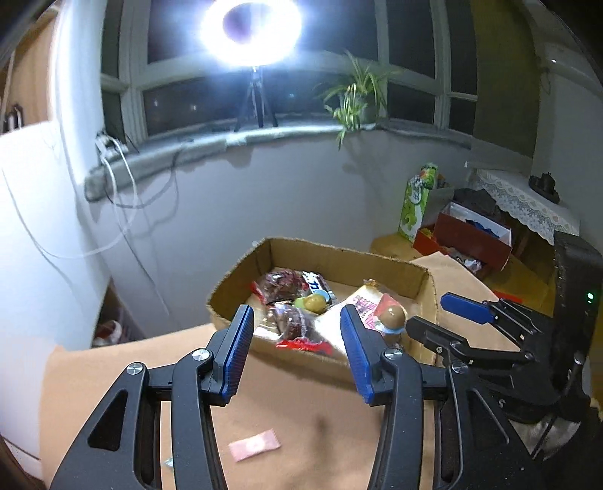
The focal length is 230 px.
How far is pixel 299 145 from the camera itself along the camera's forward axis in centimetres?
60.1

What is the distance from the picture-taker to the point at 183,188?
0.547 m

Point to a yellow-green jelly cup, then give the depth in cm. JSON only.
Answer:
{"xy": [312, 302], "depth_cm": 27.7}

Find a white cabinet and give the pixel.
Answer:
[30,227]

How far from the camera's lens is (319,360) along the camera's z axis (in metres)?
0.199

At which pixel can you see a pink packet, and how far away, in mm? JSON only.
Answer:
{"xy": [255, 446], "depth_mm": 168}

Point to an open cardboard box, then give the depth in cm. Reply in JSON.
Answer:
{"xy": [340, 256], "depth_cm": 33.9}

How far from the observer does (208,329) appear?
0.295 m

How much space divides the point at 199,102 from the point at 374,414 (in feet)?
4.727

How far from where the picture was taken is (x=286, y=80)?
1.093m

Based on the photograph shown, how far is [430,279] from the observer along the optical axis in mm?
273

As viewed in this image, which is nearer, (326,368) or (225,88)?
(326,368)

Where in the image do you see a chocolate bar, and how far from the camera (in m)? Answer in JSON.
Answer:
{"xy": [314, 280], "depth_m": 0.332}

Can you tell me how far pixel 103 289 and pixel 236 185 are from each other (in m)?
0.516

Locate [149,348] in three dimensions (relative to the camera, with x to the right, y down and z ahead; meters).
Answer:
(-0.206, 0.138, 0.256)

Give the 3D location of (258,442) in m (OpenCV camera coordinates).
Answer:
(-0.039, 0.194, 0.172)

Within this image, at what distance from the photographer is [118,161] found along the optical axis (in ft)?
1.461

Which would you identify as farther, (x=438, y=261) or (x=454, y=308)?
(x=438, y=261)

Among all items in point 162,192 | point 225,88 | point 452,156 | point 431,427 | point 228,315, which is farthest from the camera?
point 225,88

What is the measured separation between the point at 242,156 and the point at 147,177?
263 millimetres

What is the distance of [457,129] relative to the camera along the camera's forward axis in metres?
1.493

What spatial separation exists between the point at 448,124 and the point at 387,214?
1.546m
